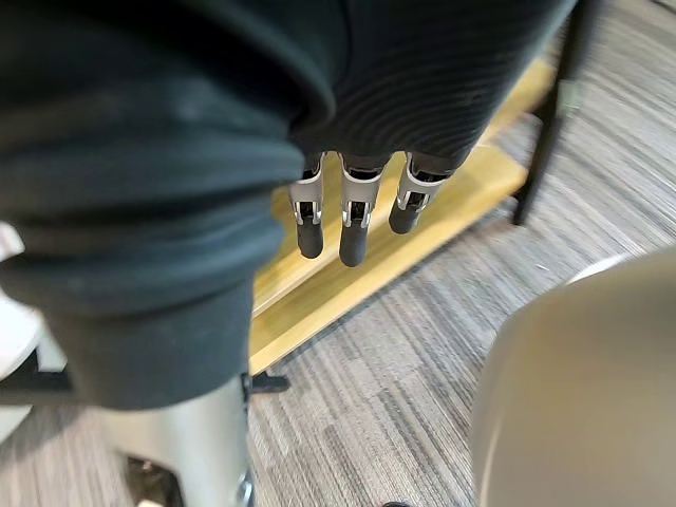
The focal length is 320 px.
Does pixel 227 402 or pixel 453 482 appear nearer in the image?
pixel 227 402

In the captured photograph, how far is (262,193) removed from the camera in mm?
56

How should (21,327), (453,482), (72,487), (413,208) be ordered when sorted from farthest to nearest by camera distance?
1. (72,487)
2. (453,482)
3. (21,327)
4. (413,208)

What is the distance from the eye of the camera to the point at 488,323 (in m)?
0.522

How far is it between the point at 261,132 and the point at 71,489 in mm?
1036

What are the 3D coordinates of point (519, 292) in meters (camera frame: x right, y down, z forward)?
(0.308, 0.043, 0.519)

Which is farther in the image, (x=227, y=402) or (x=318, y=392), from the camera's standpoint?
(x=318, y=392)

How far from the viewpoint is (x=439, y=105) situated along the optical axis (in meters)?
0.062

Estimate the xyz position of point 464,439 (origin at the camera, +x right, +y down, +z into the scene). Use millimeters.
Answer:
(205, 266, 487)

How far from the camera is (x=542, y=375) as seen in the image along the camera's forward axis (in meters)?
0.208

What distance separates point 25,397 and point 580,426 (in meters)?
0.382

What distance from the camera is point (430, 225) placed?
48.9 centimetres

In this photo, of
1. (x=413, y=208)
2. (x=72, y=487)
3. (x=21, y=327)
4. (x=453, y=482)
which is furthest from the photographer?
(x=72, y=487)

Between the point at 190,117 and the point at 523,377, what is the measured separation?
0.250 meters

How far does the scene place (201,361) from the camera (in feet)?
0.178

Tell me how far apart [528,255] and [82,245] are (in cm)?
60.8

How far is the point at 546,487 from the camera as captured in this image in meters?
0.190

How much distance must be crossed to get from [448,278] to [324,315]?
0.757ft

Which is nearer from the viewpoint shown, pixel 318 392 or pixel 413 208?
pixel 413 208

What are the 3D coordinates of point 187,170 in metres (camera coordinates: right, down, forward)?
(-0.019, -0.013, 0.043)

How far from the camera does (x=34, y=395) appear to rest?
0.243 meters

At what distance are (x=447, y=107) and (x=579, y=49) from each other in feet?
0.899

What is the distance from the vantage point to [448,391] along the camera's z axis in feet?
1.684
